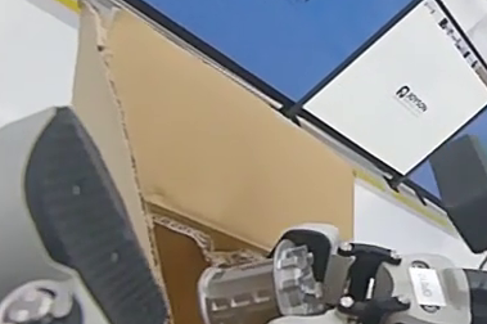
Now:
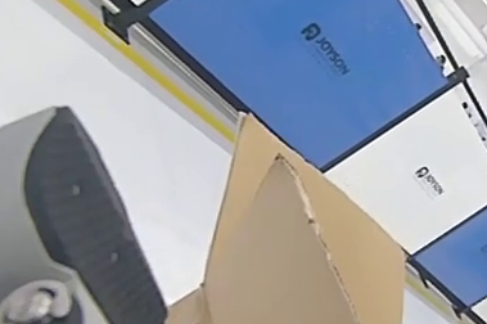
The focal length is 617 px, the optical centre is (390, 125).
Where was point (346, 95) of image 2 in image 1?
[313, 23]
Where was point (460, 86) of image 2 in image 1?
[430, 0]
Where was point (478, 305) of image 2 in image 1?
hidden
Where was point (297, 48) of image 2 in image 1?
out of view
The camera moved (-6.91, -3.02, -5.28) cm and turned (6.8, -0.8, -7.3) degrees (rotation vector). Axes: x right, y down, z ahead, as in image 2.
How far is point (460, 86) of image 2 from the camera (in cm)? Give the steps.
In image 1: (430, 0)
Lens distortion: small
With the camera's turn undone = (430, 0) rotated by (-6.8, 0.8, 7.3) degrees = (449, 81)
Disparity in x = 449 - 460 = -11 px
Pixels from centre = 449 - 390 = 59 px
Depth = (focal length × move right - pixels from centre × move ahead) / disparity = (617 × (-6.91) - 59 × (-5.28)) / (-11) = (-4263.47 - (-311.52)) / (-11) = -3951.95 / (-11) = 359.3 cm
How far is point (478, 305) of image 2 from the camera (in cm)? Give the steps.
In image 1: hidden, so can't triangulate
Depth by eye ≈ 560.8 cm
